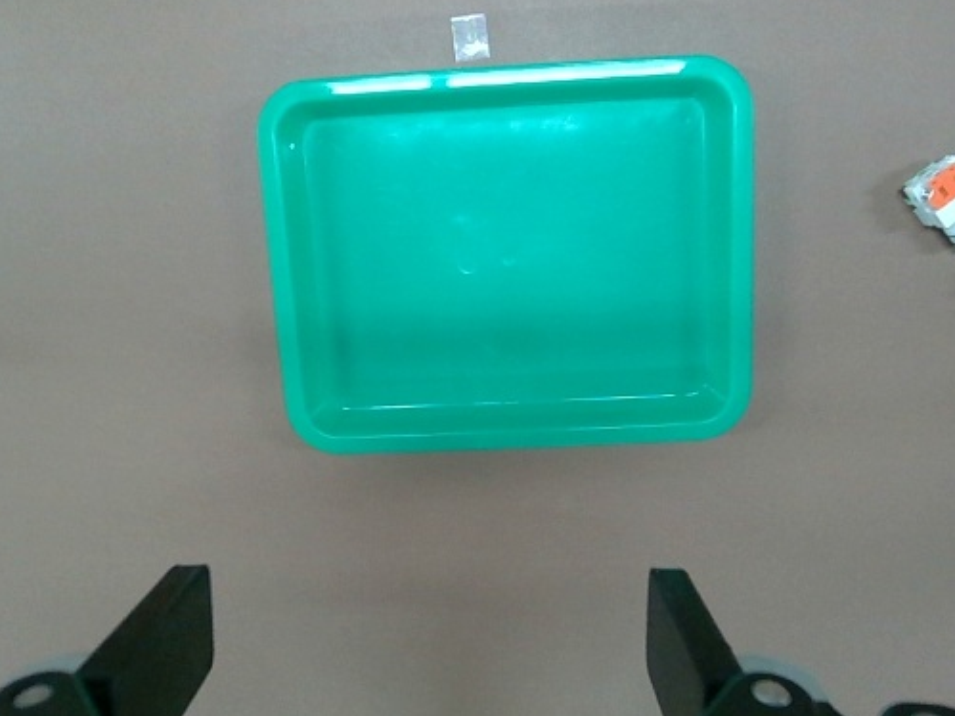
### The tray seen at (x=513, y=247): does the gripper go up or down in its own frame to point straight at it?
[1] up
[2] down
1

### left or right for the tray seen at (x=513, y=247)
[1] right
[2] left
1

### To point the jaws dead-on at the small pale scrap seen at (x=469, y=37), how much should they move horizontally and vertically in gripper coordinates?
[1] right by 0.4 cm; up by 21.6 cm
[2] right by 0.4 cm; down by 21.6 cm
1

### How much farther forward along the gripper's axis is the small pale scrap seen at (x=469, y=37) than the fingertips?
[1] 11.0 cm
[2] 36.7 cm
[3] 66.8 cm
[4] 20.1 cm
2

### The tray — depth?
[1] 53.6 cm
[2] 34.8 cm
1

